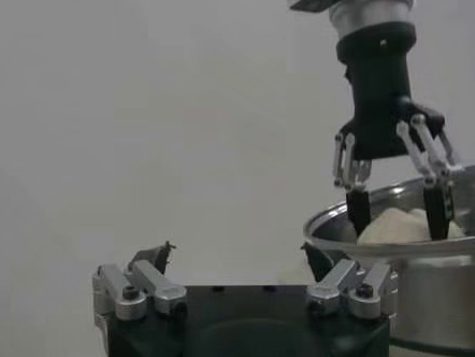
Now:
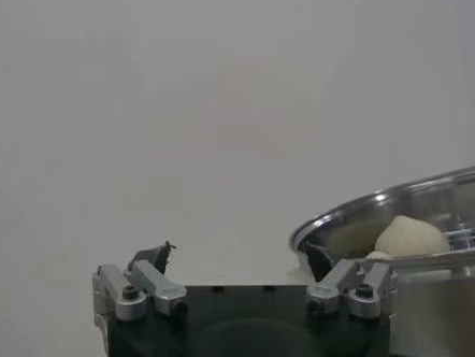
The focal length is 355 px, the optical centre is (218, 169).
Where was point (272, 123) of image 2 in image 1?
[288, 115]
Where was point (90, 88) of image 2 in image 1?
[108, 76]
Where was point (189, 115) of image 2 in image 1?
[205, 105]
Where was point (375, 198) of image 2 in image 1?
[392, 191]
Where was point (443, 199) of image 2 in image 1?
[463, 194]
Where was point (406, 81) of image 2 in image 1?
[427, 76]
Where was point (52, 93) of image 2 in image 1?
[70, 79]
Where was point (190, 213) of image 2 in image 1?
[203, 203]
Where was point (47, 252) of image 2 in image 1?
[62, 236]
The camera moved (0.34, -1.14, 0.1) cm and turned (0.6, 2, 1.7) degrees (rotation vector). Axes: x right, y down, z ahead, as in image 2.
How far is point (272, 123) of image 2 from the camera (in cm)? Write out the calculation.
Same point in image 1: (288, 115)
Lens distortion: small
Without the rotation = (288, 115) rotated by (-0.6, -2, -1.7) degrees = (274, 117)
Parallax in y = 117 - 123 = -6 px, too small to triangulate
Estimated depth ≈ 68.5 cm
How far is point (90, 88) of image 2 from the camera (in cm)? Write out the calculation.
Same point in image 1: (108, 76)
Lens distortion: small
Without the rotation = (108, 76) rotated by (-0.6, -2, -1.7) degrees = (92, 82)
Parallax in y = 82 - 88 = -6 px, too small to triangulate
Estimated depth ≈ 65.4 cm
